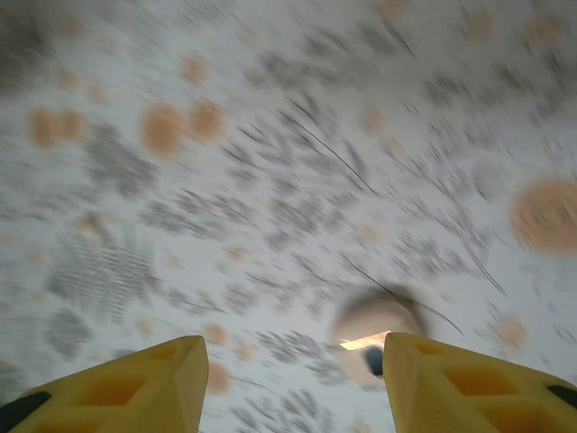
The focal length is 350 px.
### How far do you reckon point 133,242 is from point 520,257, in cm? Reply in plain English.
The actual distance between point 133,242 and point 520,257 is close to 27.8 cm.

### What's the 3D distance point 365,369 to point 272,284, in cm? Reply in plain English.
The segment joining point 365,369 and point 272,284 has a length of 8.2 cm.

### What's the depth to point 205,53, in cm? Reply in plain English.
From the lens, point 205,53 is about 24.5 cm away.

